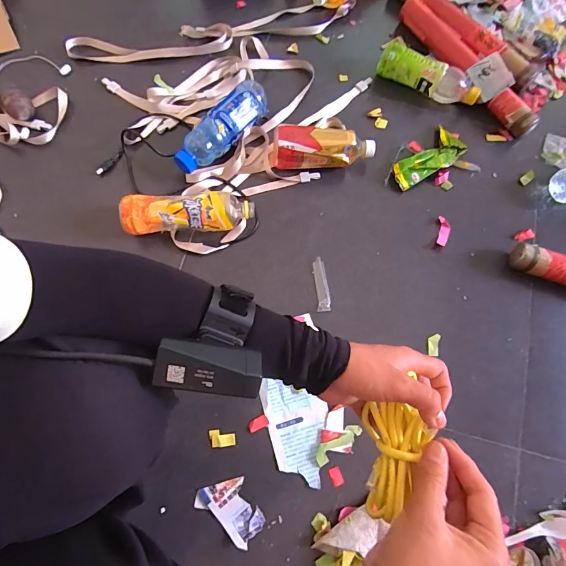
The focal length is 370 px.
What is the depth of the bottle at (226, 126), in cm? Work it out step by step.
Opposite edges: (180, 168), (262, 87)
True span ≈ 21.1 cm
Span in pixels = √((262 - 180)² + (168 - 87)²) = 115 px
Depth = focal length · true span / span in pixels = 370 · 21.1 / 115 = 67.9 cm
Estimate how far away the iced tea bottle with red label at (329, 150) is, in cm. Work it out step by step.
Opposite edges: (273, 147), (375, 147)
True span ≈ 18.6 cm
Span in pixels = 375 - 273 = 102 px
Depth = focal length · true span / span in pixels = 370 · 18.6 / 102 = 67.5 cm
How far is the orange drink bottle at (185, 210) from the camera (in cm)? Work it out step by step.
Opposite edges: (119, 215), (254, 210)
True span ≈ 22.7 cm
Span in pixels = √((254 - 119)² + (215 - 210)²) = 135 px
Depth = focal length · true span / span in pixels = 370 · 22.7 / 135 = 62.2 cm
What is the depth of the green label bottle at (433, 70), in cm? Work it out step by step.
Opposite edges: (382, 53), (477, 100)
True span ≈ 20.7 cm
Span in pixels = √((477 - 382)² + (100 - 53)²) = 106 px
Depth = focal length · true span / span in pixels = 370 · 20.7 / 106 = 72.3 cm
